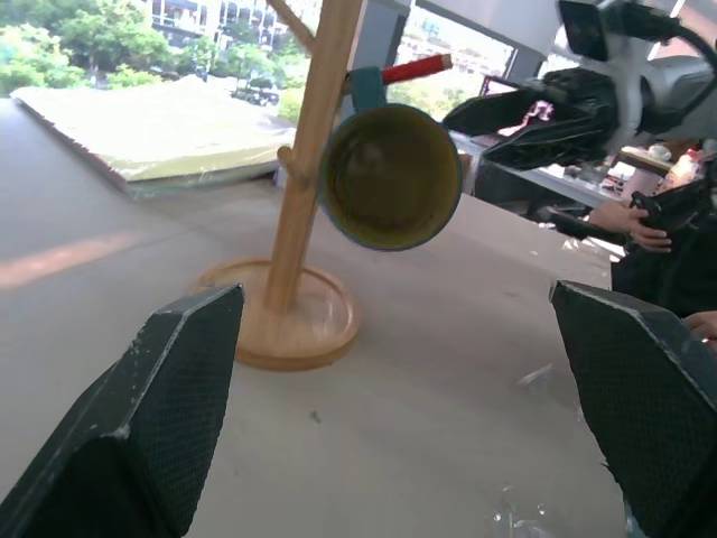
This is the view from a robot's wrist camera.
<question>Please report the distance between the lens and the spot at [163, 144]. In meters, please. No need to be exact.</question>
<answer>0.53 metres</answer>
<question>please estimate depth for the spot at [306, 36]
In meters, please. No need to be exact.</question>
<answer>0.23 metres</answer>
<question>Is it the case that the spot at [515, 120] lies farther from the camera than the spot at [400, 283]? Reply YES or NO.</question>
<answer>NO</answer>
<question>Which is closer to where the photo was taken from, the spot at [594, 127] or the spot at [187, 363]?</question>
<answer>the spot at [187, 363]</answer>
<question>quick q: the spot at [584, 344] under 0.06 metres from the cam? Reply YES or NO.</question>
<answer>NO</answer>
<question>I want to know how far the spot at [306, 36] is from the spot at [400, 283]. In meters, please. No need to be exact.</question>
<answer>0.24 metres</answer>
